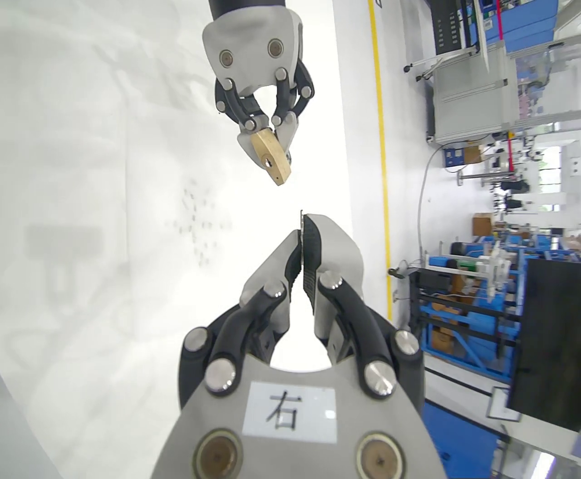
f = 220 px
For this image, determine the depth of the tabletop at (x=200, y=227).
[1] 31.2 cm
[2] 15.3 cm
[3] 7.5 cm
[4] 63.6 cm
1
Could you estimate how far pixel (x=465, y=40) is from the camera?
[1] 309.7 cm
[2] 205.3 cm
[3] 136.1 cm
2
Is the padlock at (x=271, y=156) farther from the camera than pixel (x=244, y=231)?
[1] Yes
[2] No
2
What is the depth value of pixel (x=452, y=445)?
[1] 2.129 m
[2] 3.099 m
1
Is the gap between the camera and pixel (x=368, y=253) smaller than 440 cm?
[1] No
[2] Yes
2
